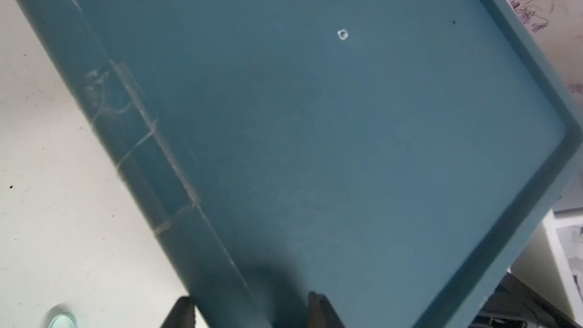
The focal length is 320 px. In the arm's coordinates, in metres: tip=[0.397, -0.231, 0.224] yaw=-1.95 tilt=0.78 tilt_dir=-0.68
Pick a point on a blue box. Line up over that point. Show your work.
Blue box: pixel (300, 48)
Going straight down, the gripper lands at: (257, 311)
Error right in the picture ~ 0.018 m
Error up in the picture ~ 0.085 m
Picture right, in the arm's axes = (cos(yaw), sin(yaw)) = (cos(-1.95), sin(-1.95)) = (-0.370, -0.929)
Picture up, in the arm's axes = (-sin(yaw), cos(yaw)) = (0.929, -0.370)
Move = error right * picture right + error up * picture up = 0.018 * (-0.370, -0.929) + 0.085 * (0.929, -0.370) = (0.072, -0.048) m
New position = tip + move = (0.397, -0.231) + (0.072, -0.048) = (0.469, -0.279) m
Distance to move = sqrt(0.072**2 + (-0.048)**2) = 0.087 m
Lined up already (within 0.02 m)? 0.087 >= 0.02, so no
